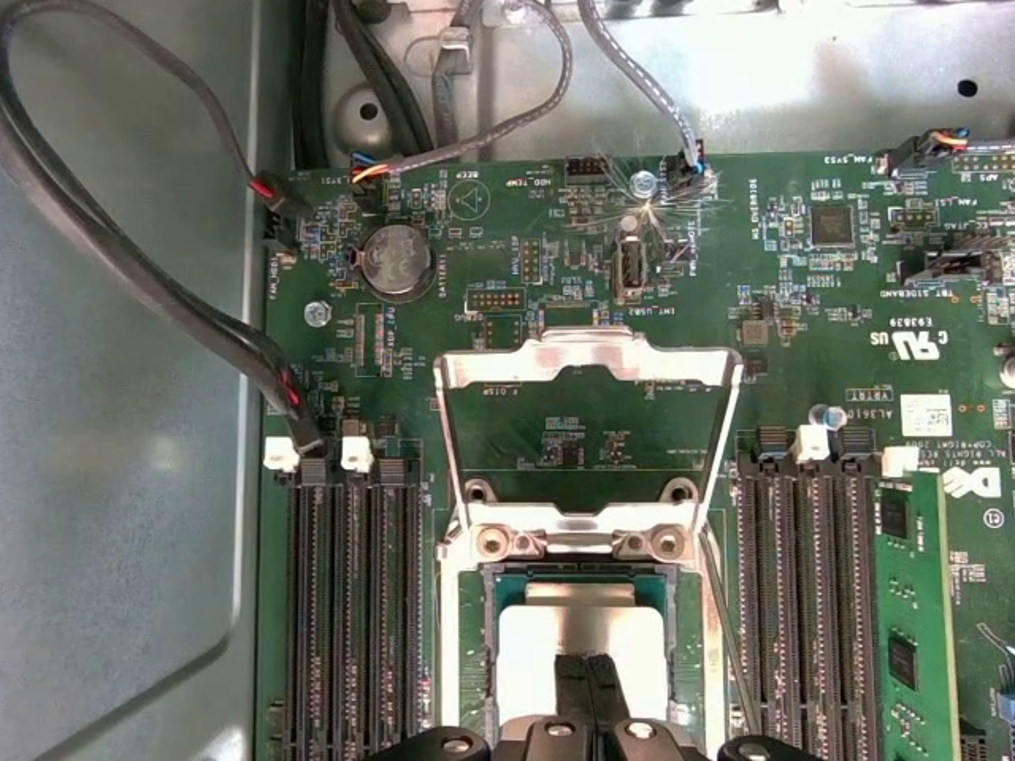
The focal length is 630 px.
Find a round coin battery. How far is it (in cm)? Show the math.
Position in the image: (398, 259)
Opposite edges: (381, 227), (411, 300)
Size in the image = √((411 − 381)² + (300 − 227)²) = 79 px
True size ≈ 2.2 cm
Depth = focal length × true size / size in the image = 630 × 2.2 / 79 = 17.5 cm
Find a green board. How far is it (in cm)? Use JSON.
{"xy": [524, 238], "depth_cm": 18.1}
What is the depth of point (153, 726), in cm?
13.5
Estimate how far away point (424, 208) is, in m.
0.184
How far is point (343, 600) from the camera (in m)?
0.174
